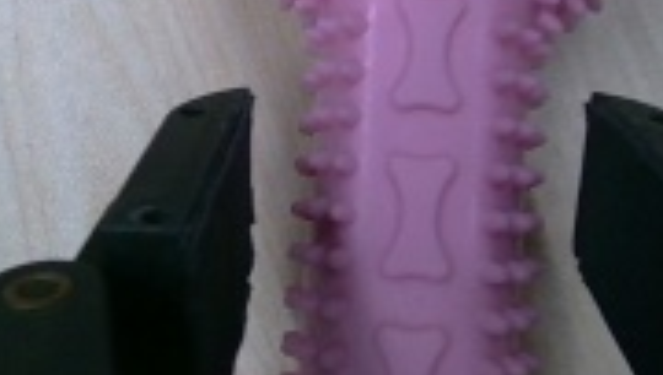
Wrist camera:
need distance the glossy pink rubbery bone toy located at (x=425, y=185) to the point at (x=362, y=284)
about 0.014 meters
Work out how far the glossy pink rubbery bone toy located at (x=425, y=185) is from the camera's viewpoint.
about 0.099 meters
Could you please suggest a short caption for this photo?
Pink studded toy between gripper jaws
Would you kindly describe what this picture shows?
A pink, rubbery-looking toy with rows of nubs along its sides and bone-shaped outlines down its middle lies on a pale surface between two black gripper jaws.
